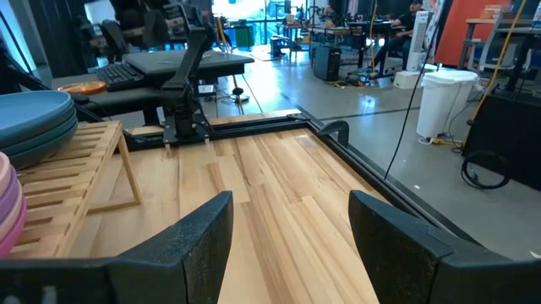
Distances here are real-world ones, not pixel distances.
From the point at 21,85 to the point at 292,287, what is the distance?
28.10 inches

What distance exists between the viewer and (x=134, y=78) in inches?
42.50

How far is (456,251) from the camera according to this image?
0.06 metres

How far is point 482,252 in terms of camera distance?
0.201 feet

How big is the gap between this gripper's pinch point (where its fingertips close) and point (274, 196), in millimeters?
452

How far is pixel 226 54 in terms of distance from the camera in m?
1.33

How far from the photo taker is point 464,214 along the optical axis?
1.75m

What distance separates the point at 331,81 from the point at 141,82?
4.40 metres

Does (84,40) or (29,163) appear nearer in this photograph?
(29,163)

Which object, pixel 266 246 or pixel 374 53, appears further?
pixel 374 53

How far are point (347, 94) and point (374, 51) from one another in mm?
1231

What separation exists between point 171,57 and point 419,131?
2602 mm

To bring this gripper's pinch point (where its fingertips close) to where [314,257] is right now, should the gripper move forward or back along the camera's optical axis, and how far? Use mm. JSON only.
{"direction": "forward", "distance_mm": 302}

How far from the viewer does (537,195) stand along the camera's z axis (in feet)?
6.27

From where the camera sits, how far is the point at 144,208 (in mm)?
525

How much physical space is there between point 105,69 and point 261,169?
110.4 centimetres

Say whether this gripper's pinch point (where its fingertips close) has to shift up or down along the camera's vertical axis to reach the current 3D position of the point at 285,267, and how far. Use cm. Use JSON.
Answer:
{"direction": "down", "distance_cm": 14.7}

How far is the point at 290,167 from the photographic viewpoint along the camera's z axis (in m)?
0.66

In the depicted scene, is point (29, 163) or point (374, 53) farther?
point (374, 53)

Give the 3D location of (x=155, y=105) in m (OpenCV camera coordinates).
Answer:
(-0.431, -0.176, 1.029)

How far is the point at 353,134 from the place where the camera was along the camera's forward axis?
2944mm

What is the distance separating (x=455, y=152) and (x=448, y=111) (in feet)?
1.42

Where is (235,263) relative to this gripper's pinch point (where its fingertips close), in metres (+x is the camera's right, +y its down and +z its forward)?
(-0.061, 0.145, 0.294)

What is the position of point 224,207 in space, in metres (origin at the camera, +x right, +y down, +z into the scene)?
(-0.014, 0.017, 0.088)

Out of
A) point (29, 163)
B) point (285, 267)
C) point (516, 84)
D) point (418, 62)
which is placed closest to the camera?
point (29, 163)

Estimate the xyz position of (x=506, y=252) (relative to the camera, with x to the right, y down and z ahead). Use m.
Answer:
(1.286, 0.543, 1.467)

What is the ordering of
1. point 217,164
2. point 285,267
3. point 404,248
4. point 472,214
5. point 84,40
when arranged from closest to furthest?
point 404,248 < point 285,267 < point 84,40 < point 217,164 < point 472,214
